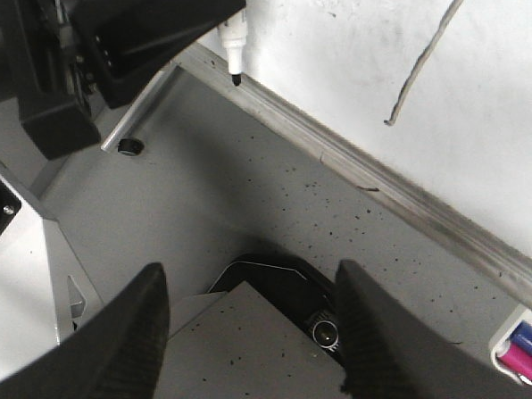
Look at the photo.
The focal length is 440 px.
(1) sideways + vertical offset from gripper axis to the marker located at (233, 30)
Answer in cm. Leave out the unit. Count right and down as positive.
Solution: [-1, -6]
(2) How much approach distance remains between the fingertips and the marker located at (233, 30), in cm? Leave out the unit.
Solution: 12
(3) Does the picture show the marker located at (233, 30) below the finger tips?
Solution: No
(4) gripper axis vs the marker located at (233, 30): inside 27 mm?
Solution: No
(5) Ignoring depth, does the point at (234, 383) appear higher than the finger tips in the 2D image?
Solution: No
